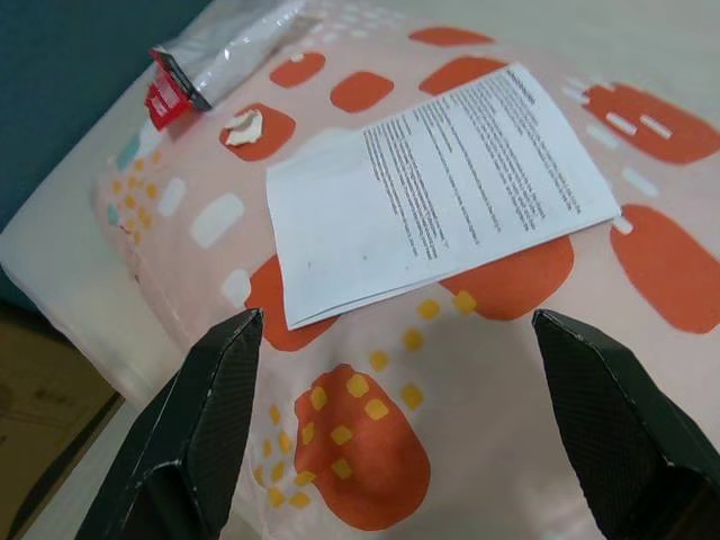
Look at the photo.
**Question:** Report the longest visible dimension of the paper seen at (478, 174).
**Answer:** Based on the photo, the length of the paper seen at (478, 174) is estimated at 6.6 inches.

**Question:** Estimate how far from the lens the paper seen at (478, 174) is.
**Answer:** Measured from the camera, the paper seen at (478, 174) is 9.0 inches away.

